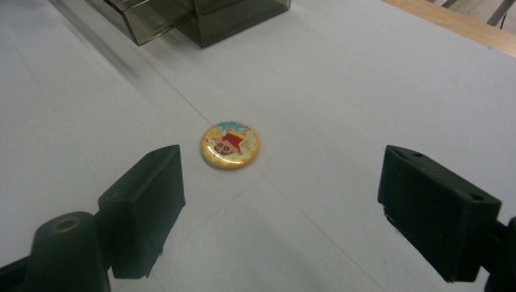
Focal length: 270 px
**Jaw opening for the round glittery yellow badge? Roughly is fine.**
0.04 meters

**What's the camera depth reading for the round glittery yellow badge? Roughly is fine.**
0.20 meters

